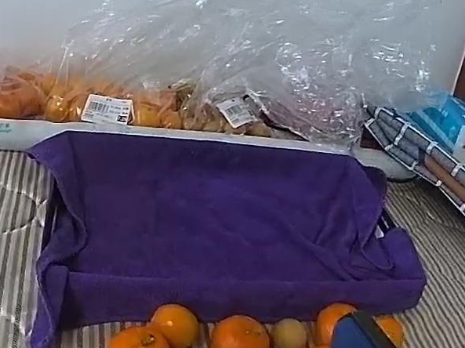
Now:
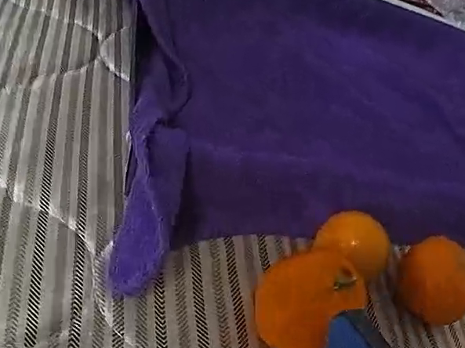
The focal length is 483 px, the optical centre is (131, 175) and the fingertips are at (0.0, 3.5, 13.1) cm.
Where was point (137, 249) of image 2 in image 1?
[41, 330]
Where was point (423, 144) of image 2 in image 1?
[268, 254]
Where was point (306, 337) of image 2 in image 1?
out of view
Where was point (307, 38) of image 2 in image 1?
[184, 186]
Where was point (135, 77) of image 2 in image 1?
[45, 236]
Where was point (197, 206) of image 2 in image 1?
[80, 308]
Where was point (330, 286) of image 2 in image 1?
[137, 344]
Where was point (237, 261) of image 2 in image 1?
[105, 336]
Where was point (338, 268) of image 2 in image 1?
[146, 334]
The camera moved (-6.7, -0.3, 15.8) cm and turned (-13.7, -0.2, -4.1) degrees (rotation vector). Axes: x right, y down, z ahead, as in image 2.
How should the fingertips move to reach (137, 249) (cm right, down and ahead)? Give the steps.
Match in image 1: (41, 330)
Lens distortion: too large to triangulate
Estimated depth ≈ 17.1 cm
Right of the camera = (x - centre x) * depth / focal length = (137 - 131) * 17.1 / 483 = 0.2 cm
Down from the camera = (y - centre y) * depth / focal length = (249 - 175) * 17.1 / 483 = 2.6 cm
From the fingertips = (right, down, depth) - fingertips = (0.2, 2.6, 17.1) - (0.0, 3.5, 13.1) = (0.2, -0.9, 4.0) cm
Between the fingers? no
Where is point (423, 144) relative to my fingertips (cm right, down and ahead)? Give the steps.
Match in image 1: (268, 254)
Lens distortion: too large to triangulate
Estimated depth ≈ 26.3 cm
Right of the camera ≈ 18.3 cm
Down from the camera ≈ -1.9 cm
From the fingertips = (right, down, depth) - fingertips = (18.3, -1.9, 26.3) - (0.0, 3.5, 13.1) = (18.3, -5.4, 13.2) cm
Between the fingers? no
